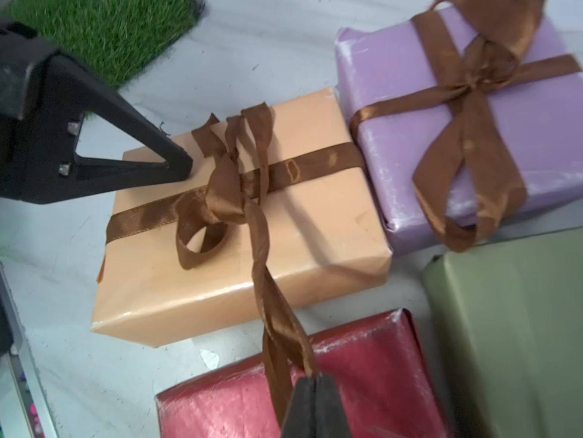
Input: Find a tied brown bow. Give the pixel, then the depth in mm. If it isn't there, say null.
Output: [472, 81], 163 mm
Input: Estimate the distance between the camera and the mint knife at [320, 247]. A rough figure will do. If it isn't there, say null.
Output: null
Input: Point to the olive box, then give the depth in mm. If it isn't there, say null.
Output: [575, 332], 131 mm
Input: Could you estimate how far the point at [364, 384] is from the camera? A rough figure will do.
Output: ~133 mm.
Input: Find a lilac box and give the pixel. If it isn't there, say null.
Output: [552, 122]
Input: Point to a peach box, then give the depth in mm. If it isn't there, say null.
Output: [319, 243], 158 mm
